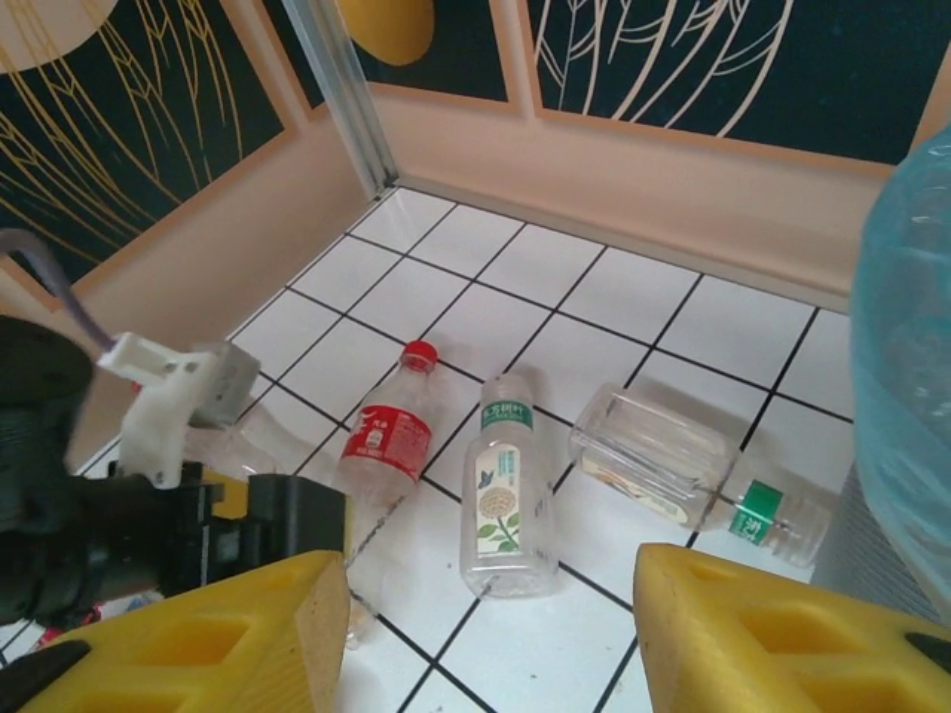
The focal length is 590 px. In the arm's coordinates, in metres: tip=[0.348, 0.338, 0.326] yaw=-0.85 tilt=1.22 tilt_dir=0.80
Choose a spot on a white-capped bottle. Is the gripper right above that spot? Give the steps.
White-capped bottle: at (507, 542)
Going straight down, the gripper lands: below the image
Error right in the image ≈ -0.039 m
Error up in the image ≈ 0.126 m
Image right, in the arm's axes = (cos(yaw), sin(yaw)) = (cos(-0.85), sin(-0.85)) = (0.660, -0.751)
Image up, in the arm's axes = (-sin(yaw), cos(yaw)) = (0.751, 0.660)
Move = error right × image right + error up × image up = -0.039 × (0.660, -0.751) + 0.126 × (0.751, 0.660) = (0.069, 0.112) m
New position = tip + move = (0.348, 0.338) + (0.069, 0.112) = (0.417, 0.450) m
Distance to move = √(0.069² + 0.112²) = 0.132 m
Lined up (within 0.02 m)? 0.132 ≥ 0.02, so no
